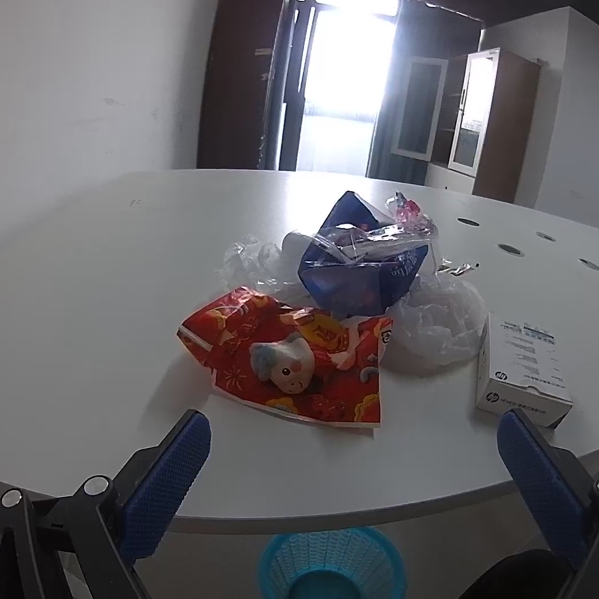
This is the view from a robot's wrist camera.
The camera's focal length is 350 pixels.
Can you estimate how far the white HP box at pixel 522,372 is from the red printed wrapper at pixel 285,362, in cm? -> Best guess: 18.6 centimetres.
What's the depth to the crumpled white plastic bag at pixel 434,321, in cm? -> Somewhere near 30.7 centimetres.
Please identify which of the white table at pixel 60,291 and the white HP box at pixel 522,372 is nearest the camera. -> The white HP box, I think.
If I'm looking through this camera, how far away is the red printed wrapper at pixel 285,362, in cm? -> 23.9 centimetres, roughly.
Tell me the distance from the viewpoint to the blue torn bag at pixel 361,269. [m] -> The depth is 0.287 metres.
